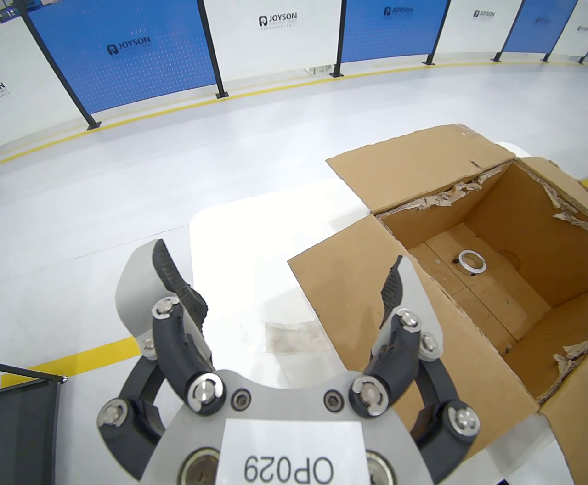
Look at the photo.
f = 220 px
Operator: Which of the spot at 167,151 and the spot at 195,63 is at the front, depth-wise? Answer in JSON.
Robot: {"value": "spot at 167,151"}
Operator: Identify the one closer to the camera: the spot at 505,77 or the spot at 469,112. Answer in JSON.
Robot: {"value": "spot at 469,112"}
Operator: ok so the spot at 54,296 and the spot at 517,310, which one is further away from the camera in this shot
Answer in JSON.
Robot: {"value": "spot at 54,296"}
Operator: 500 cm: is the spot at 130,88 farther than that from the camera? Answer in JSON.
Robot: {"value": false}
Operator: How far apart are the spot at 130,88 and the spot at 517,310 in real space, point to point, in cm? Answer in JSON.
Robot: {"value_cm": 312}
